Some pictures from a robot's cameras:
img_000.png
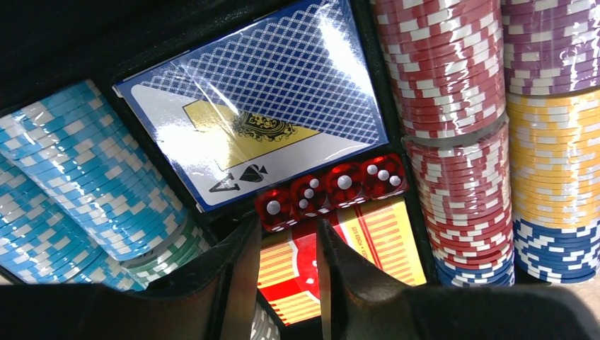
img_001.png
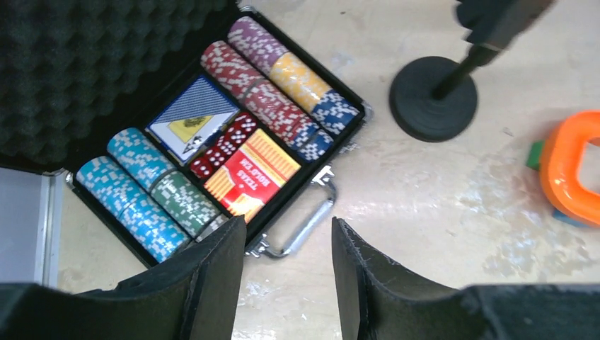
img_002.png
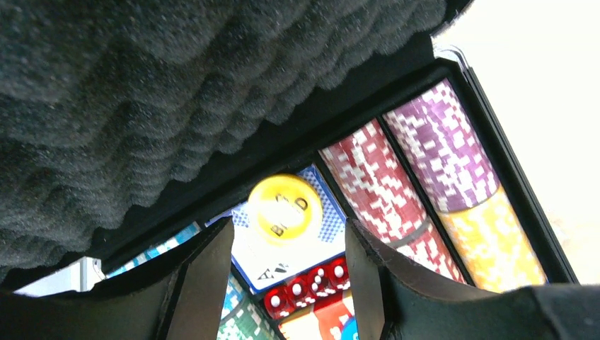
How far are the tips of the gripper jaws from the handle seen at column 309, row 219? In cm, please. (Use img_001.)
20.7 cm

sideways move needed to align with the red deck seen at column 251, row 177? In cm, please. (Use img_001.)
5.1 cm to the left

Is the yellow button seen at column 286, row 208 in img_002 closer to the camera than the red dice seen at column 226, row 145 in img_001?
Yep

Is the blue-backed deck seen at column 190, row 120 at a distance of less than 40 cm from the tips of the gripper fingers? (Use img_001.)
Yep

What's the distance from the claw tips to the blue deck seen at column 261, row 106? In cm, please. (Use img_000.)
5.8 cm

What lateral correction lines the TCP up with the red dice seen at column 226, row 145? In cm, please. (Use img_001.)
8.1 cm to the left

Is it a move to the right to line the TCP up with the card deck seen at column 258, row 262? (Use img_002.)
Nope

